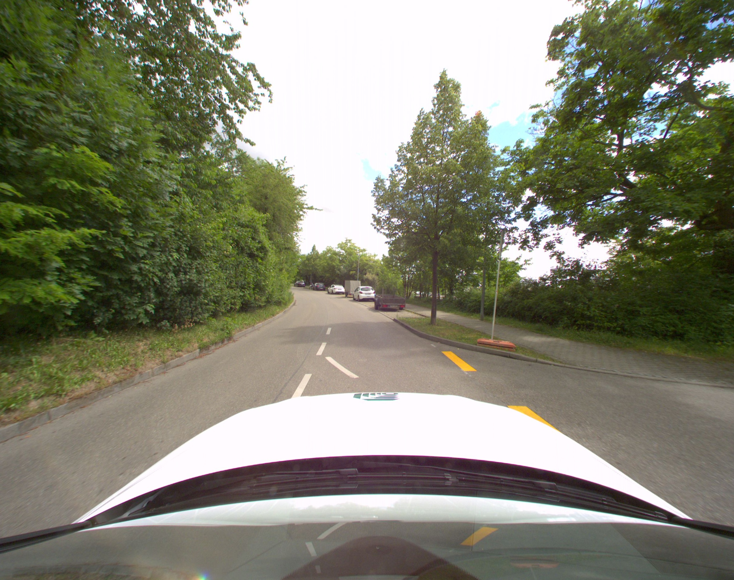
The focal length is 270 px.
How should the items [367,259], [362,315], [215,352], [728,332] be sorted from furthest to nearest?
[367,259]
[362,315]
[728,332]
[215,352]

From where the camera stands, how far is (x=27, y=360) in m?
3.69

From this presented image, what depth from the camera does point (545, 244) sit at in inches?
476

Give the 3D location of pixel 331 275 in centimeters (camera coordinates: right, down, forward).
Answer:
(-861, -259, 5837)

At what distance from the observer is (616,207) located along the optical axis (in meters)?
7.82

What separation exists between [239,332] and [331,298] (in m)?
23.8

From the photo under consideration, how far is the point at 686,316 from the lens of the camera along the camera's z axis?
7500 mm

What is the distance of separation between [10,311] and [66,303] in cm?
54

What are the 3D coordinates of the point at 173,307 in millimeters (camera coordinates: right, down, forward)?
(-4705, 444, 6501)

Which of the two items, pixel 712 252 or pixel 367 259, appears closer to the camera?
pixel 712 252

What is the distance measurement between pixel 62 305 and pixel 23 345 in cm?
66

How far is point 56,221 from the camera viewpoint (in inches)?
142

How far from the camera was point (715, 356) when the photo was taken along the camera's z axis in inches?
244

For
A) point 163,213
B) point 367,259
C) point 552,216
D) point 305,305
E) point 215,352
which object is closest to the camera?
point 163,213

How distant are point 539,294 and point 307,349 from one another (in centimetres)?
871

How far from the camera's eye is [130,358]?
4.86 m

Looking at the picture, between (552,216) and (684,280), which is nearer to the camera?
(684,280)

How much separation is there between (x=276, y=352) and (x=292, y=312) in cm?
1085

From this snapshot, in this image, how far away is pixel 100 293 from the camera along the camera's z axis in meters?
4.79

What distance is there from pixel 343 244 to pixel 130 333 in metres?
48.6

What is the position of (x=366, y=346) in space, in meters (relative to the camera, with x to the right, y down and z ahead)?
(-0.14, 1.52, 7.29)

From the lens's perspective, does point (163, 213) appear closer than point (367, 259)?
Yes

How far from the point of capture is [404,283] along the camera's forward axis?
30110 mm
